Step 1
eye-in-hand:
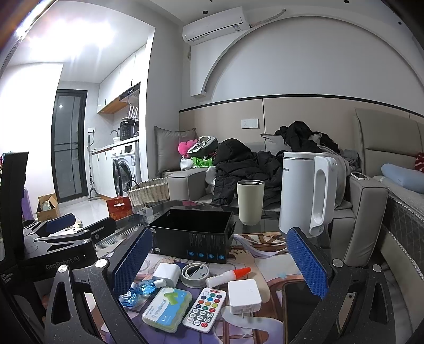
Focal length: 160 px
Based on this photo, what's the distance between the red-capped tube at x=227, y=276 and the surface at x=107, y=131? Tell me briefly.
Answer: Around 348.7 centimeters.
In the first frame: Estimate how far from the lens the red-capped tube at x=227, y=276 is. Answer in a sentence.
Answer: It's 24.1 centimeters away.
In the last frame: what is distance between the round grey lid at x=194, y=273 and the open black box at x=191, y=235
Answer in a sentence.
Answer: They're about 7.7 centimeters apart.
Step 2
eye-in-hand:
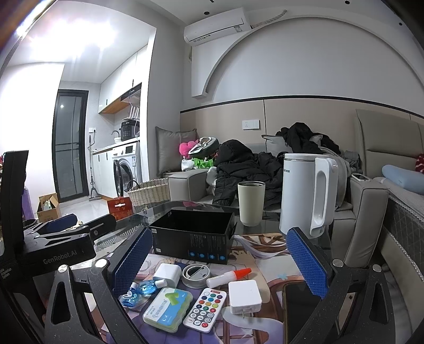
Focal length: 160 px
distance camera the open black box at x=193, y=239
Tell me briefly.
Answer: Close to 30.6 centimeters.
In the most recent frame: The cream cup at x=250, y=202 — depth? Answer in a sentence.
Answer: The camera is 46.2 centimeters from the cream cup at x=250, y=202.
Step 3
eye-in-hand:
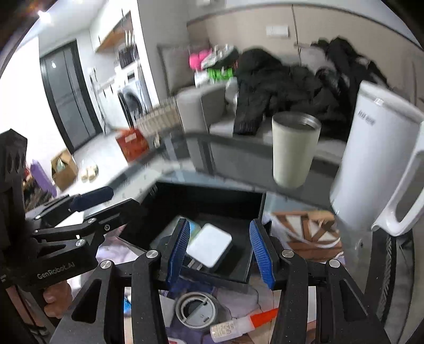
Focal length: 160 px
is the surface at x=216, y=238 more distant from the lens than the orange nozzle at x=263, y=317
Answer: yes
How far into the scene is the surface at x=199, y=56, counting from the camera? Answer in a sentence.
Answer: I'd estimate 99.3 centimeters.
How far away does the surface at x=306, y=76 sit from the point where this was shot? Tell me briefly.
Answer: 58.1 centimeters.
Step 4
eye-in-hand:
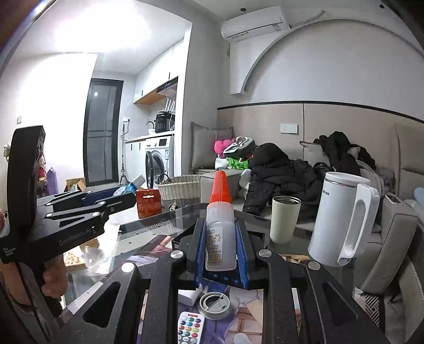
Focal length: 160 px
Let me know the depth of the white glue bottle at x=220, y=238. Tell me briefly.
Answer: About 10.4 centimeters.
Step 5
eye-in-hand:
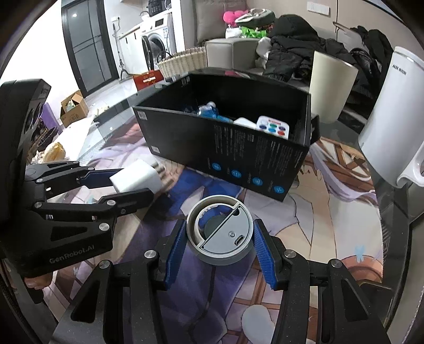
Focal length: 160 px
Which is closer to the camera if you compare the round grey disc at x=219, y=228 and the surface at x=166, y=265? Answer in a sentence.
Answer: The surface at x=166, y=265 is closest.
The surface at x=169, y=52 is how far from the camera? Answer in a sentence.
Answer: It's about 104.9 centimeters away.
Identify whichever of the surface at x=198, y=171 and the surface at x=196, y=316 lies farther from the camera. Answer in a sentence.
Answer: The surface at x=198, y=171 lies farther out.
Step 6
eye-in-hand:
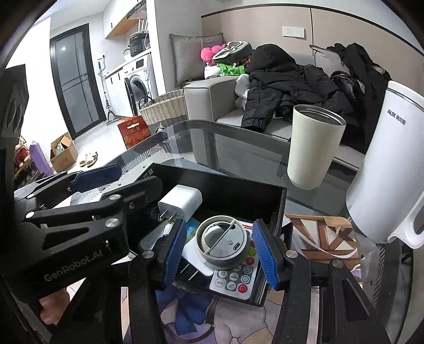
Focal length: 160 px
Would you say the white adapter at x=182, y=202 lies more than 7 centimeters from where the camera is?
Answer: yes
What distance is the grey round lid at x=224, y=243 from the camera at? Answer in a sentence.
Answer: It's about 14.4 centimeters away.
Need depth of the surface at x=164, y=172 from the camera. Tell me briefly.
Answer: 20.9 centimeters, roughly.
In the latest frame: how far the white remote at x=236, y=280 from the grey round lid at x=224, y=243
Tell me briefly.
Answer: Around 3.8 centimeters.
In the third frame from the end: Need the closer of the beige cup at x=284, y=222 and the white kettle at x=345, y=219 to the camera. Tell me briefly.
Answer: The white kettle.
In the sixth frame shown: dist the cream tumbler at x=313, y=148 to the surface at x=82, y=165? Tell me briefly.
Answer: ~191.0 centimeters
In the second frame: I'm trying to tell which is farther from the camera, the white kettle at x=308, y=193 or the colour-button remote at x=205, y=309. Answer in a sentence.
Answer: The white kettle is deeper.
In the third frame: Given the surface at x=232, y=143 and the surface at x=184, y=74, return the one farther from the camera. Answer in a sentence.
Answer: The surface at x=184, y=74 is the farther one.
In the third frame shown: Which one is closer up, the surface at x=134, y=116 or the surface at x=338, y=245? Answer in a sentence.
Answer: The surface at x=338, y=245 is nearer.
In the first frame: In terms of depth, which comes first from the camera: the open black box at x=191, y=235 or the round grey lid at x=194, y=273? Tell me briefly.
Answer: The round grey lid, it seems.
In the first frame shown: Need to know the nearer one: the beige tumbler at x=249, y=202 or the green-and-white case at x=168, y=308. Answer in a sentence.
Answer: That's the green-and-white case.
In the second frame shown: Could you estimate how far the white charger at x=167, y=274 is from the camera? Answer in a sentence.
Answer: It's 23.8 centimeters away.
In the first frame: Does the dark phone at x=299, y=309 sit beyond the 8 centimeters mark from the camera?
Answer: yes
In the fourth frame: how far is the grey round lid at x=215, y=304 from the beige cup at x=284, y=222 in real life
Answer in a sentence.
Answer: My estimate is 28.3 centimeters.
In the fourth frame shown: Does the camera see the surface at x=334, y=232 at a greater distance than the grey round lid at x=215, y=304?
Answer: yes
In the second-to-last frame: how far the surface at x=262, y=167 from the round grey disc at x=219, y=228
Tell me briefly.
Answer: About 6.0 centimeters apart.
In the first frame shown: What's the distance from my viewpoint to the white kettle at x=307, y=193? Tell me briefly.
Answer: Looks like 35.9 centimeters.
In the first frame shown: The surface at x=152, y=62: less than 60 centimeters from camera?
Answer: no
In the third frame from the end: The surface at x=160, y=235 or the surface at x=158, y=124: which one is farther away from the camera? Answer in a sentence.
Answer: The surface at x=158, y=124 is further.
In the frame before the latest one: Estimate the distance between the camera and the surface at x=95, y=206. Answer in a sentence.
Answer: I'd estimate 8.6 centimeters.
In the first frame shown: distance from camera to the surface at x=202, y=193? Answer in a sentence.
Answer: The surface at x=202, y=193 sits about 116.5 centimeters away.
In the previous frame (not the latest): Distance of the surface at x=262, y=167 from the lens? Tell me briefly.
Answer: About 13.1 centimeters.
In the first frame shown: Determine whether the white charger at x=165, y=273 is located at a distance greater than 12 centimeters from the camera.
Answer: yes
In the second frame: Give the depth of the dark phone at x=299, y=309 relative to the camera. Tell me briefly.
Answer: Close to 16.4 centimeters.
